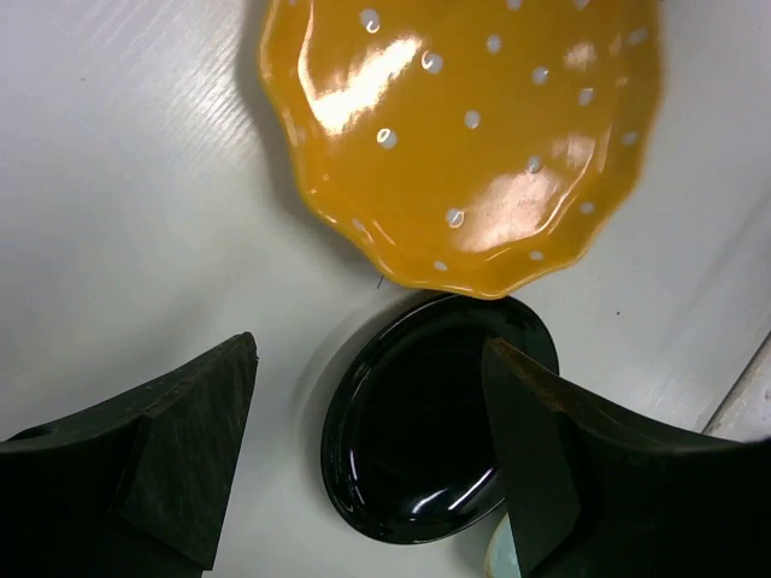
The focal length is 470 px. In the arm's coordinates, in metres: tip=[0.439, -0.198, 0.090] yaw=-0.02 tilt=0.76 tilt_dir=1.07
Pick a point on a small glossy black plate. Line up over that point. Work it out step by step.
Small glossy black plate: at (434, 422)
Spot straight below the gripper: (307, 297)
Gap right in the picture ≈ 0.062 m
Gap up in the picture ≈ -0.074 m
Picture right, in the arm's axes = (cos(yaw), sin(yaw)) = (cos(-0.02), sin(-0.02)) = (1.000, -0.020)
Picture up, in the arm's axes = (-sin(yaw), cos(yaw)) = (0.020, 1.000)
Move = gap right · picture right + gap up · picture up = 0.062 · (1.000, -0.020) + (-0.074) · (0.020, 1.000) = (0.061, -0.075) m
Target = tip + move = (0.439, -0.198) + (0.061, -0.075) = (0.500, -0.273) m
Length of the move = √(0.061² + (-0.075)²) = 0.097 m
Lined up before moving (within 0.02 m)? 0.097 ≥ 0.02, so no
